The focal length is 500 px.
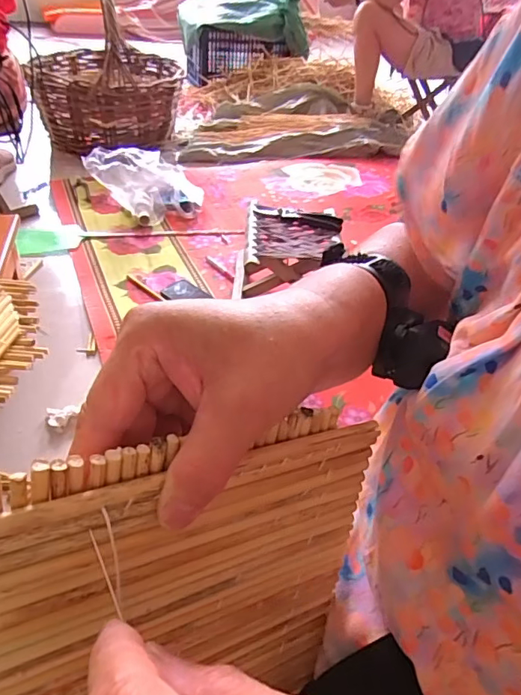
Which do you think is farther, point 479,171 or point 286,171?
point 286,171

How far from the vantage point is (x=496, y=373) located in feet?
0.717

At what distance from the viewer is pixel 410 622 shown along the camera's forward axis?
241 mm

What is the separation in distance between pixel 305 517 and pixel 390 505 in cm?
4.8

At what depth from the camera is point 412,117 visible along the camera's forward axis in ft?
7.525

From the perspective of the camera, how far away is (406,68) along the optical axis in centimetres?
210.2

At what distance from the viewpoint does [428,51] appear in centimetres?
204.7

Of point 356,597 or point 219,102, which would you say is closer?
point 356,597

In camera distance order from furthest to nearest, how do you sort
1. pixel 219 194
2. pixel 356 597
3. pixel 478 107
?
pixel 219 194
pixel 356 597
pixel 478 107

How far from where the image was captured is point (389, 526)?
261 mm

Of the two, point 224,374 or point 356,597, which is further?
point 356,597

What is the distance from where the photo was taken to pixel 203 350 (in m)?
0.191

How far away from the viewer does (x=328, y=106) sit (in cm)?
206.8

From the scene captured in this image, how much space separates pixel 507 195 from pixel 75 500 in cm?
22.6

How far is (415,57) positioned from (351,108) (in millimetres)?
322

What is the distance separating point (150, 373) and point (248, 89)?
217.1 centimetres

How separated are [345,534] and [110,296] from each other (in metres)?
0.976

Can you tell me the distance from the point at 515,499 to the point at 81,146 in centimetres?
178.6

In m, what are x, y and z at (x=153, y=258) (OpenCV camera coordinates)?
(-0.276, -0.228, 1.282)

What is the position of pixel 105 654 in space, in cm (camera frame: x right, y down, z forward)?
(-4.0, 7.9, 12.9)

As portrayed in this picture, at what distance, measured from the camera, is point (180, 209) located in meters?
1.440

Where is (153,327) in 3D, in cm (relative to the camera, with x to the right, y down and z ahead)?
(-4.1, -0.8, 19.3)

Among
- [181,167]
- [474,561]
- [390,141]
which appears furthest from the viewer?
[390,141]
